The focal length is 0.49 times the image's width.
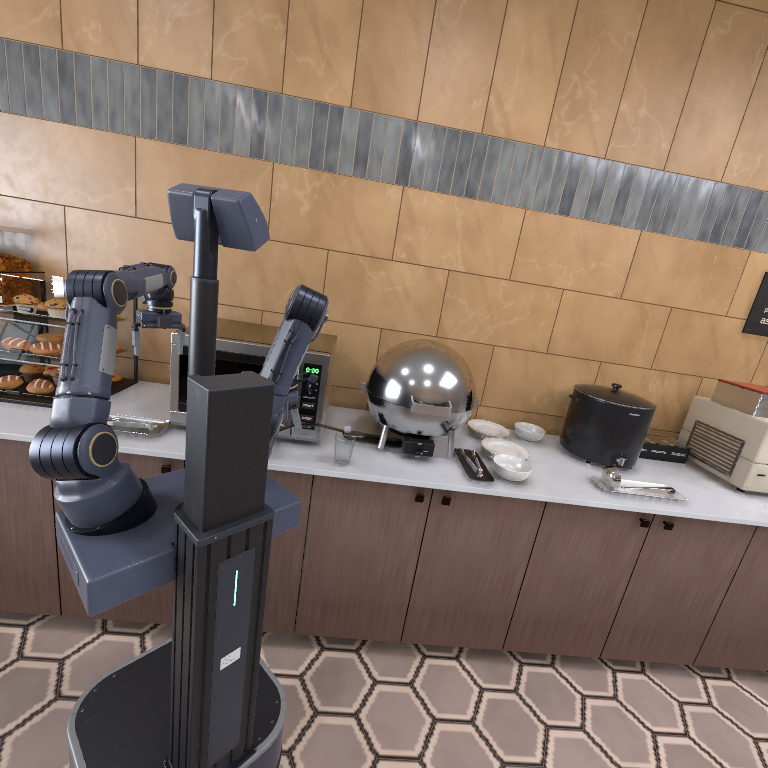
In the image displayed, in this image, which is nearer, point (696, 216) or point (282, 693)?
point (282, 693)

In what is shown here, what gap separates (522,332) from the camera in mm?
1929

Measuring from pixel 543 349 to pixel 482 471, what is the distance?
789 millimetres

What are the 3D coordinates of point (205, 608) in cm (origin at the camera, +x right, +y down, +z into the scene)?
(-35.8, 45.0, 79.0)

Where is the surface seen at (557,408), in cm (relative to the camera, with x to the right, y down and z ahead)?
(90.0, 12.7, 204.7)

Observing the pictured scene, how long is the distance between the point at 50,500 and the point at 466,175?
2.03 metres

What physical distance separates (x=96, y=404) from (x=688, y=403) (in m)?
2.53

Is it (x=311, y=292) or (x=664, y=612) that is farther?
(x=664, y=612)

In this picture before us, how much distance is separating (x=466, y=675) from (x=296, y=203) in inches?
82.63

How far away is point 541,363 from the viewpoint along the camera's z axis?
197.6 cm

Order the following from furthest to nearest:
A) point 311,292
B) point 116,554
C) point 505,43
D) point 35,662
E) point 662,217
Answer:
point 662,217 > point 505,43 > point 35,662 > point 311,292 > point 116,554

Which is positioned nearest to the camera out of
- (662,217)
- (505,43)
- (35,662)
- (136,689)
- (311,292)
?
(311,292)

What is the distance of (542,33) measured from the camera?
5.248ft

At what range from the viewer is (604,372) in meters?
2.01

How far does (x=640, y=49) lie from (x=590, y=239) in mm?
749

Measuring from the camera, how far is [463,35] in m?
1.59

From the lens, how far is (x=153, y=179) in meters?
1.67

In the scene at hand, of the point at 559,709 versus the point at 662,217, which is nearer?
the point at 559,709

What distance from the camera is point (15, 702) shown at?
49.87 inches

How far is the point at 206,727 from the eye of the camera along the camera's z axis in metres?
0.88

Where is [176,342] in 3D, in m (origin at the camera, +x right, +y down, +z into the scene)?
(-0.718, -0.144, 1.364)

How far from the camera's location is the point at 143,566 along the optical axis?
29.80 inches

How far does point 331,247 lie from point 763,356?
7.389 feet
